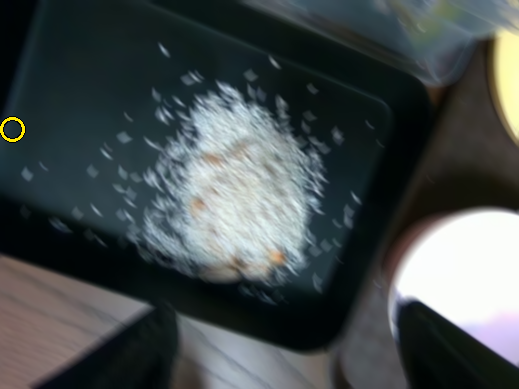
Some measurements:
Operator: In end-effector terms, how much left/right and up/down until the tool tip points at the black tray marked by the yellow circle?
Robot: left: 18.4 cm; up: 0.9 cm
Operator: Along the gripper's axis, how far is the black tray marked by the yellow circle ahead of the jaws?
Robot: 15.9 cm
